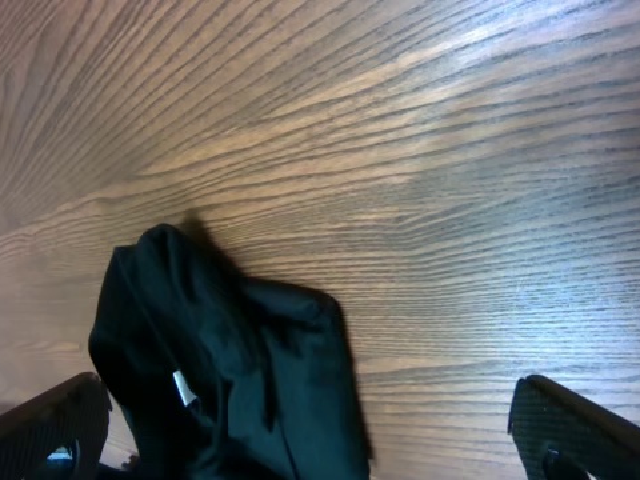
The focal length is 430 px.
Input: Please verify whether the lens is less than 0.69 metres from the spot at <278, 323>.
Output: Yes.
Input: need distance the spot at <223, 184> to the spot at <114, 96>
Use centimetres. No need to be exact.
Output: I'd say 11 centimetres.
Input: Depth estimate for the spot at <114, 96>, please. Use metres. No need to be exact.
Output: Looks like 0.30 metres.
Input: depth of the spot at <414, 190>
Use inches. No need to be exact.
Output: Depth: 8 inches.
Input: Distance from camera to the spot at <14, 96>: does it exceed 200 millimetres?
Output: Yes.
